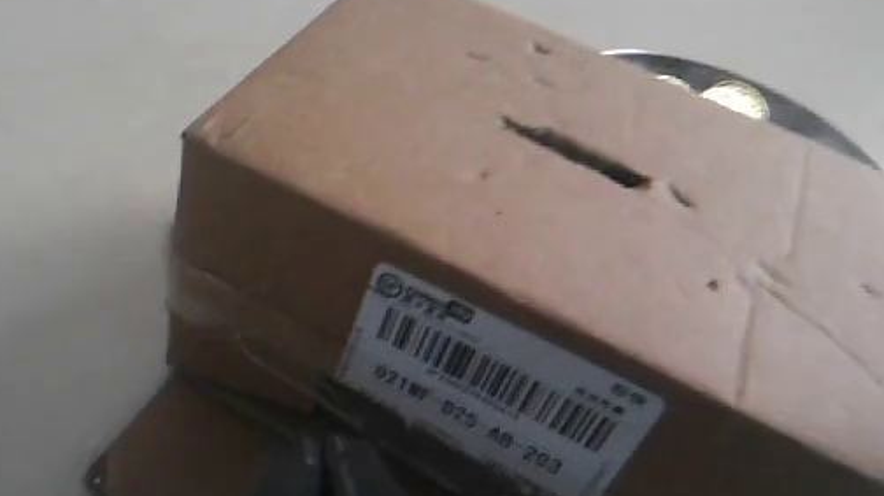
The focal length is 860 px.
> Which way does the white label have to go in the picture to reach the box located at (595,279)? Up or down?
Up
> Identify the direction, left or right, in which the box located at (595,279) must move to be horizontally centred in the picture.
Left
